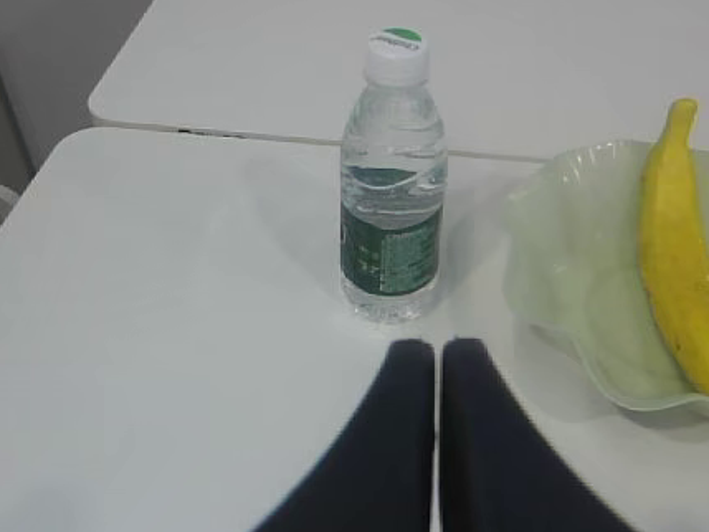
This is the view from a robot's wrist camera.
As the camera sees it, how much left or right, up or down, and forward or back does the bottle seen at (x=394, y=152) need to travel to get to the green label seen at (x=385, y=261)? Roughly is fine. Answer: Left 1 cm; down 6 cm; forward 3 cm.
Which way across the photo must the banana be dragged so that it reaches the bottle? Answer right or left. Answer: Left.
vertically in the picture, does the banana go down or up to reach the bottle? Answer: Up.
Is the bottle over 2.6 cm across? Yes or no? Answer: Yes.
